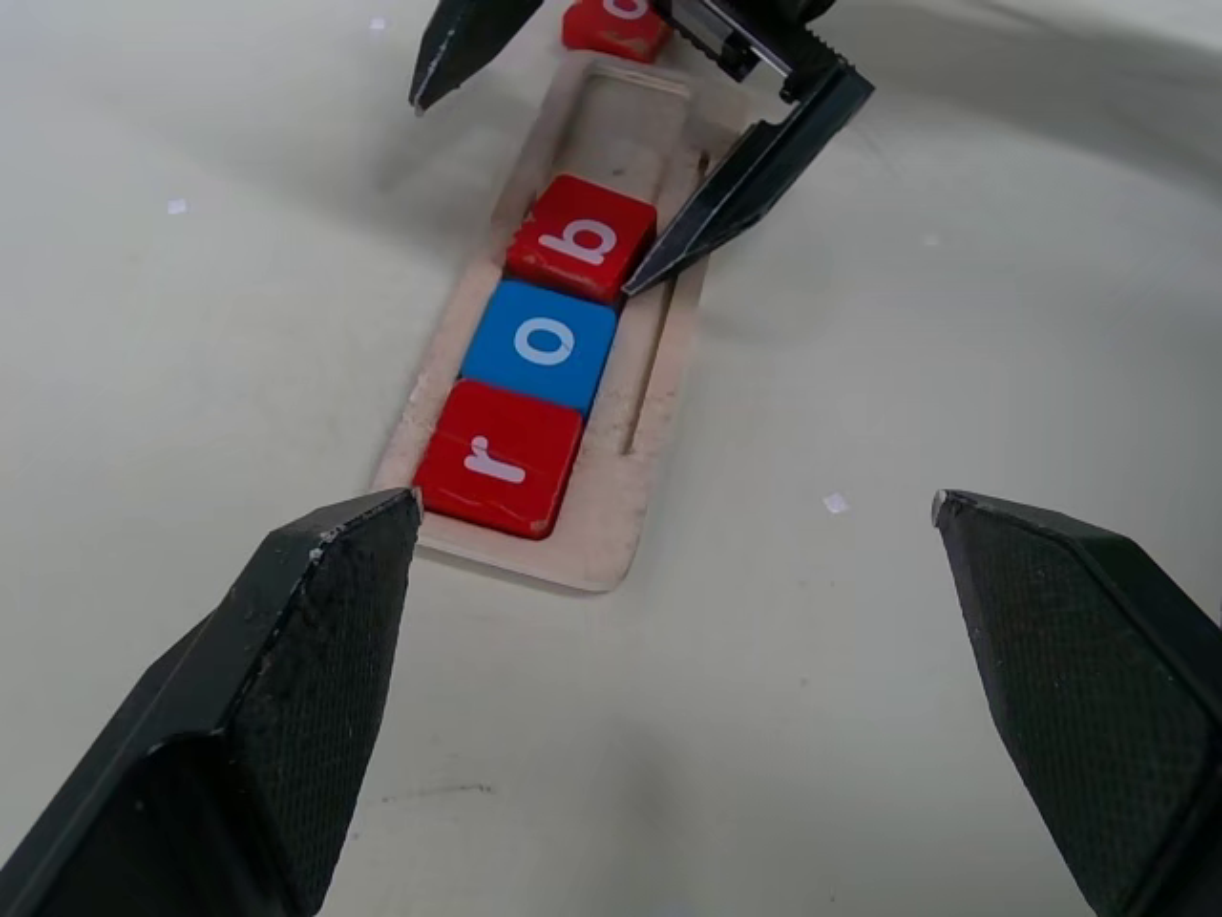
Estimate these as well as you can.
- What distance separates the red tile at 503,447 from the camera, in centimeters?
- about 17.1 centimeters
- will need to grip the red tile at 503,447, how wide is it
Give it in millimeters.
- about 32 millimeters
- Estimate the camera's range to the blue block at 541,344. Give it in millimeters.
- about 185 millimeters
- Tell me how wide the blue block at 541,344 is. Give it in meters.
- about 0.032 meters
